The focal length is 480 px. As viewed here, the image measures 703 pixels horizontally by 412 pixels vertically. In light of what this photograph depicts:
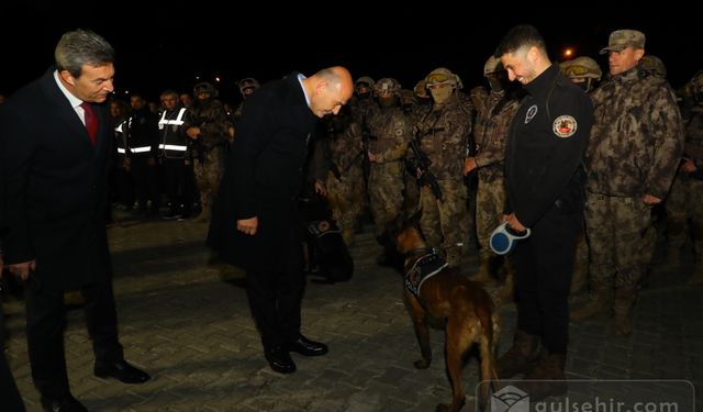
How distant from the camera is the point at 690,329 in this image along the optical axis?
462 cm

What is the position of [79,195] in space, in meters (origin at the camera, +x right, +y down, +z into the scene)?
(-1.84, -0.07, 3.24)

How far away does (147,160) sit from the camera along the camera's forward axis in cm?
1006

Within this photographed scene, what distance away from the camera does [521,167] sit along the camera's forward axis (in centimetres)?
329

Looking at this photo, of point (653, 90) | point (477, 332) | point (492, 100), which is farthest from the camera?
point (492, 100)

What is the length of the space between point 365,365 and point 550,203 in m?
2.03

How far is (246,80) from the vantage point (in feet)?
28.4

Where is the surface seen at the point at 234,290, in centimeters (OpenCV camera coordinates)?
(-145, 105, 594)

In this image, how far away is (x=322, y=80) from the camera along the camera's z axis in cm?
344

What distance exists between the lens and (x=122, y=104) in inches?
435

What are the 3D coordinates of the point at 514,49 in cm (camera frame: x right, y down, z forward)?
(107, -102, 313)

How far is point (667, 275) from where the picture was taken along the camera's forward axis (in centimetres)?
619

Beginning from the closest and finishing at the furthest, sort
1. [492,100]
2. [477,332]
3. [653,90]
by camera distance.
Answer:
[477,332] → [653,90] → [492,100]

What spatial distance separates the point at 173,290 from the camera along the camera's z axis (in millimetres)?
6027

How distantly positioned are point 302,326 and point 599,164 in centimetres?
332

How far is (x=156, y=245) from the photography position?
819 centimetres

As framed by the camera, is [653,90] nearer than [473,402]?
No

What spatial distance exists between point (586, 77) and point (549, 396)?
3624 millimetres

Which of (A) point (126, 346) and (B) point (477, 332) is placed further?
(A) point (126, 346)

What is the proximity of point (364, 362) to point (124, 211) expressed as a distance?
888 centimetres

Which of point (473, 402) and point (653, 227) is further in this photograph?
point (653, 227)

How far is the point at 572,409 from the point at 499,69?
3548 millimetres

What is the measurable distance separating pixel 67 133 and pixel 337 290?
358cm
